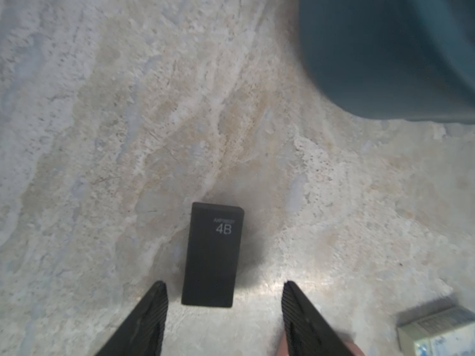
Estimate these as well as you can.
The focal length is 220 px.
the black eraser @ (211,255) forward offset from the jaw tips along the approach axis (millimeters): 9
